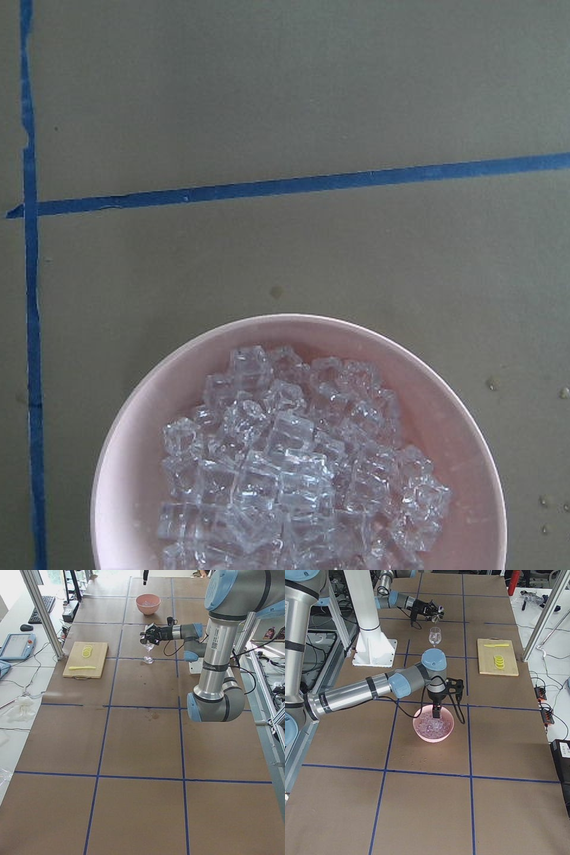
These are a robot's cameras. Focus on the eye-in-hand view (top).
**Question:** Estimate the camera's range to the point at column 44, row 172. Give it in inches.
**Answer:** Somewhere near 15.3 inches.

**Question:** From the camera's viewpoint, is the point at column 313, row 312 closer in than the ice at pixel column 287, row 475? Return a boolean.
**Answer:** false

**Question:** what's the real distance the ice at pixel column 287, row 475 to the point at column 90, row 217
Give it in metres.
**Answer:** Roughly 0.222 metres.

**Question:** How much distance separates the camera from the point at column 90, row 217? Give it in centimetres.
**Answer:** Roughly 38.5 centimetres.

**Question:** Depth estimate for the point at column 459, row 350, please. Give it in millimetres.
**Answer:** It's 367 millimetres away.

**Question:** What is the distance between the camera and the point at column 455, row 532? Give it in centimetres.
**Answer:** Approximately 30.6 centimetres.

